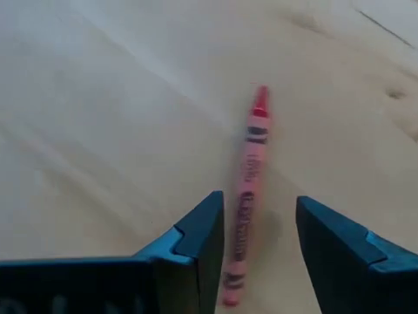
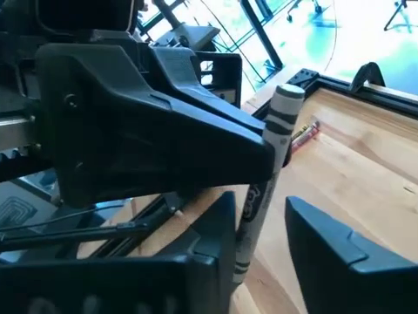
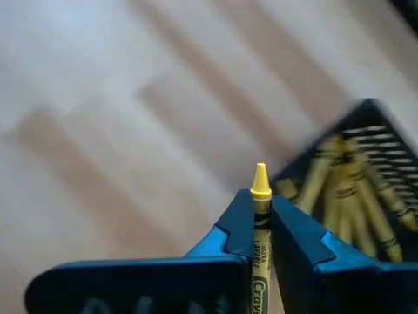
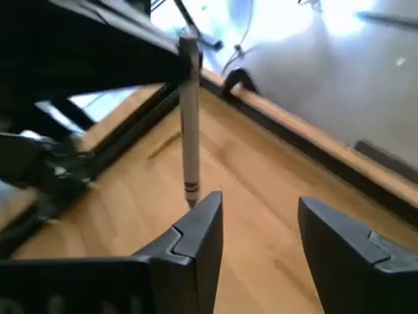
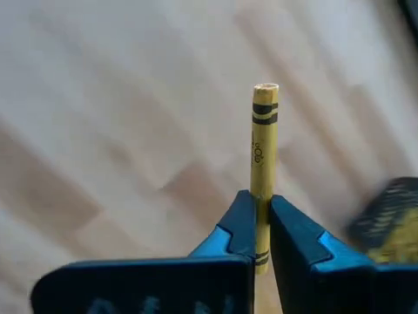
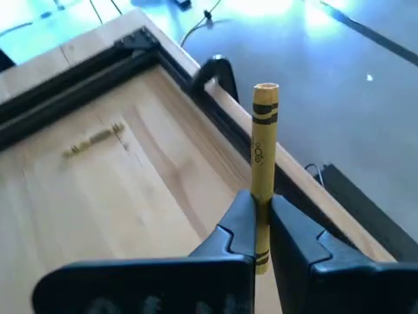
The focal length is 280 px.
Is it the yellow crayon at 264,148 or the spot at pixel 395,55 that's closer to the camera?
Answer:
The yellow crayon at 264,148.
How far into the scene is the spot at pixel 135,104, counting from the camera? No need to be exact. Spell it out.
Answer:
Four hundred thirty-five millimetres.
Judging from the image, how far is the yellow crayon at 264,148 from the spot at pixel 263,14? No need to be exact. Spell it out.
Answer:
Two thousand one hundred three millimetres.
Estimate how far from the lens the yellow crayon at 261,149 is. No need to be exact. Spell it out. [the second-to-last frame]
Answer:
Ninety-five millimetres.
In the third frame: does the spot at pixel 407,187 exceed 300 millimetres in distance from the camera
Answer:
No.
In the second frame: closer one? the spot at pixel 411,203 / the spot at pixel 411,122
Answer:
The spot at pixel 411,203.
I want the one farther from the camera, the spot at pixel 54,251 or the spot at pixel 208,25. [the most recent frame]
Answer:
The spot at pixel 208,25.
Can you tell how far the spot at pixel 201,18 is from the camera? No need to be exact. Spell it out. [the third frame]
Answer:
Two hundred eight millimetres.
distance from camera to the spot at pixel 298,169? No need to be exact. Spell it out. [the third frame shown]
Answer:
Two hundred eight millimetres.
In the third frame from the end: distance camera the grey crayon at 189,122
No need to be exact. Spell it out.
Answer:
One hundred thirty-one millimetres.
